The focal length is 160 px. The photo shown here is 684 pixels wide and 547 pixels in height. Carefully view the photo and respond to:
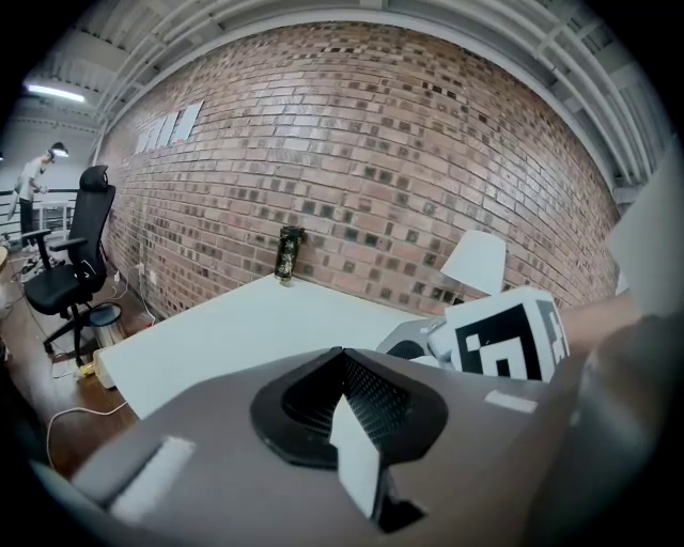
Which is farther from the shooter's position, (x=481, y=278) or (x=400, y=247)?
(x=400, y=247)

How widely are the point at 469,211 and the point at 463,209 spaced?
0.032 m

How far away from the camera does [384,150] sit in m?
0.525

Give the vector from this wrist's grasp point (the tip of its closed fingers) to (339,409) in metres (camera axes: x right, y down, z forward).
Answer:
(-0.011, 0.137, 0.072)

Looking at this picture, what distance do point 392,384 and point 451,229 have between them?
673mm

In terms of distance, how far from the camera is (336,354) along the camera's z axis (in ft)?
0.320

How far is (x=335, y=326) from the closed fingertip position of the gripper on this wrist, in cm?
30.2

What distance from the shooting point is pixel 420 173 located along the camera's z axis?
527 mm

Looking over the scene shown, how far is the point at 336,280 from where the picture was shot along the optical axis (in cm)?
64.0

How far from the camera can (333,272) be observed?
63.6cm

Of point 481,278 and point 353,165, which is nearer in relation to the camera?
point 481,278

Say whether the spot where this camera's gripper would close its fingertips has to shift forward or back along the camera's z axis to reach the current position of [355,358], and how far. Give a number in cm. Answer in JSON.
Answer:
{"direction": "back", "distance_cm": 1.9}

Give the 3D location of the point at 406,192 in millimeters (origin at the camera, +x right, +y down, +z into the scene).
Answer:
(244, -299, 548)

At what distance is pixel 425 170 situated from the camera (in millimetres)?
521

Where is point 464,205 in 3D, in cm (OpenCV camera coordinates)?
(48.9, -26.5, 52.6)

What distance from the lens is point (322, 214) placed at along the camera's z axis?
1.963 feet

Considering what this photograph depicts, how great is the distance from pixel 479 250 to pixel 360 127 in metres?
0.626

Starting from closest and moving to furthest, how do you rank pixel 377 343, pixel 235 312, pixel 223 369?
pixel 223 369, pixel 235 312, pixel 377 343

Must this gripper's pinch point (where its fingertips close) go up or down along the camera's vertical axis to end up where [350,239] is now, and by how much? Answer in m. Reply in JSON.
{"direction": "up", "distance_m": 0.176}

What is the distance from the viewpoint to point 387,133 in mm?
508

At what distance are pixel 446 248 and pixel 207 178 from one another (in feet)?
3.835

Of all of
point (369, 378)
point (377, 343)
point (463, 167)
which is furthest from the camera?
point (463, 167)

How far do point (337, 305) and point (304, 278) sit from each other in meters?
0.208

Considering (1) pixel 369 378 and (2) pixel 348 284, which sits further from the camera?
(2) pixel 348 284

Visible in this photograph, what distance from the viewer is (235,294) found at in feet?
1.263

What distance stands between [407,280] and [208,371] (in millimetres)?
637

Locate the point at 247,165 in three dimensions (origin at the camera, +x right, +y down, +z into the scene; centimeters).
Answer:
(-42.6, -48.4, 59.0)
